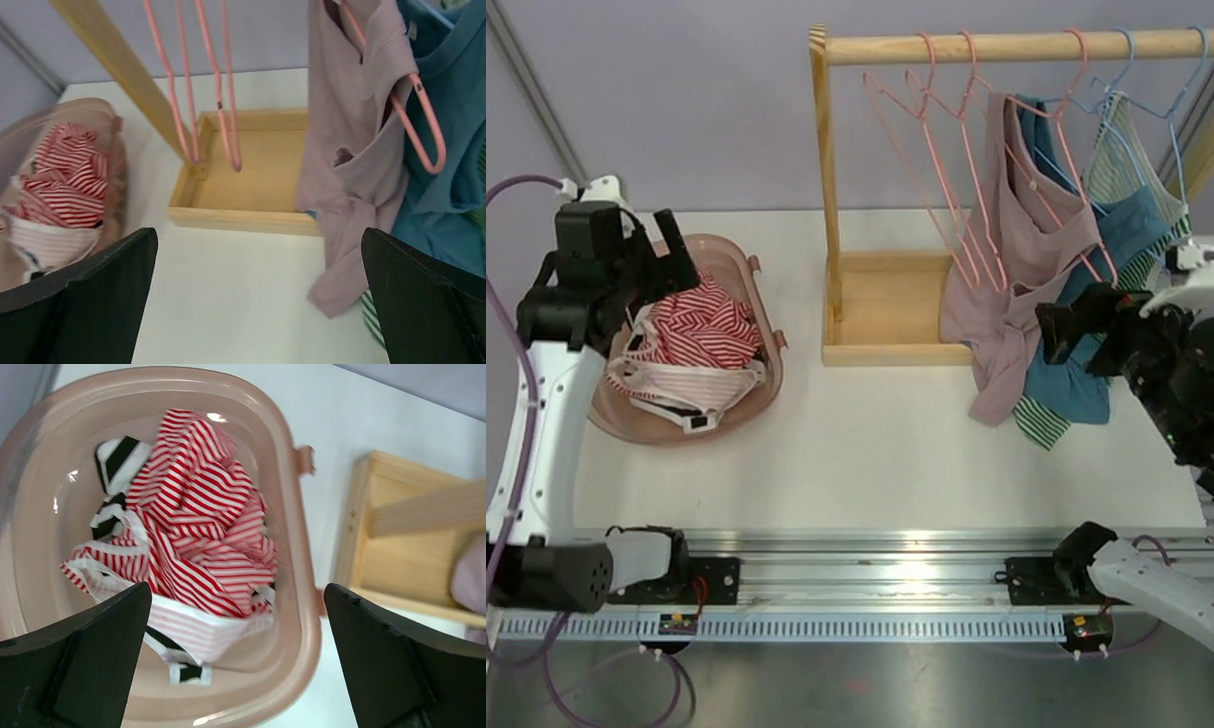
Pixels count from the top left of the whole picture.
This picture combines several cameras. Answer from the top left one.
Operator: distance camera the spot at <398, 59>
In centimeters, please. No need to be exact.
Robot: Looks like 21 cm.
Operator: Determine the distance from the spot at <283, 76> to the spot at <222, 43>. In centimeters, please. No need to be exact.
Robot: About 15 cm.
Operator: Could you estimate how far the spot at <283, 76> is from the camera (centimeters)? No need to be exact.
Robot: Maybe 81 cm.
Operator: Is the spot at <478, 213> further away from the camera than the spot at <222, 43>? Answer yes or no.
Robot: no
